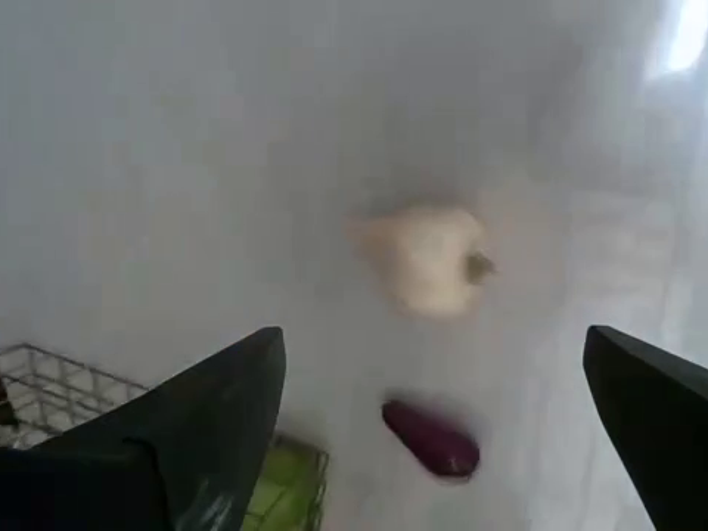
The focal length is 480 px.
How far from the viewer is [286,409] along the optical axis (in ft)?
0.97

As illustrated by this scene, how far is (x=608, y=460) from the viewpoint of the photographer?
0.756ft

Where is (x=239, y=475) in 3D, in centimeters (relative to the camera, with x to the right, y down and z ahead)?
(-2.0, 3.7, 8.5)

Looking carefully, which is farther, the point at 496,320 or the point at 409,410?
the point at 409,410

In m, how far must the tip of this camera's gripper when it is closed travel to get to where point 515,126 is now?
0.12

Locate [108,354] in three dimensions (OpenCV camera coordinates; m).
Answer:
(-0.166, 0.060, 0.335)

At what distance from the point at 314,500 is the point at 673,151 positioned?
0.869 feet

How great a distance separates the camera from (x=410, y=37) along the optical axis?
190 mm

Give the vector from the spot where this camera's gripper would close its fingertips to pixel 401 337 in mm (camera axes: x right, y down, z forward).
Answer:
(6, 18, 139)

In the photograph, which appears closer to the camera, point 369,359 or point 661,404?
point 661,404

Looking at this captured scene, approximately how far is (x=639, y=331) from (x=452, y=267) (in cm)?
9.8

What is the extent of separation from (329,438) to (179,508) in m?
0.24

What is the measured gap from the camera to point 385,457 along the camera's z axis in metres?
0.28

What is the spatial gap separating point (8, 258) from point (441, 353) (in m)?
0.29

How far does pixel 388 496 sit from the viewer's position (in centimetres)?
29.5

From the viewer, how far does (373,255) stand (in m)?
0.22

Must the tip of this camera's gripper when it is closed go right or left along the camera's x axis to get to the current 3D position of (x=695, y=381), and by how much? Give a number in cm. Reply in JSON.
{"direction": "right", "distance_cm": 3.6}

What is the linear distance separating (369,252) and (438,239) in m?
0.06

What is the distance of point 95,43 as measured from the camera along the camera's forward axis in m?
0.24

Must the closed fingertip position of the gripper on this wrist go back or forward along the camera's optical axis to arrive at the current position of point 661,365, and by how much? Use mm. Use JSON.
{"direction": "back", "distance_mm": 29}

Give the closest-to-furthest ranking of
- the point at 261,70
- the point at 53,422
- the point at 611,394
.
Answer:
1. the point at 611,394
2. the point at 261,70
3. the point at 53,422

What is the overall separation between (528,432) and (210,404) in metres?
0.21

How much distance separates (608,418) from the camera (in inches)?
3.66

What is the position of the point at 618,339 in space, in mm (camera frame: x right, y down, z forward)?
(53, 15, 92)

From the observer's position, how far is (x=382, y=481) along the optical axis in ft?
0.96

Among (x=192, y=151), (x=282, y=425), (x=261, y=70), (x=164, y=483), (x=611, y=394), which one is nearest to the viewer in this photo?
(x=164, y=483)

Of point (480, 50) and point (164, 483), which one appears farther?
point (480, 50)
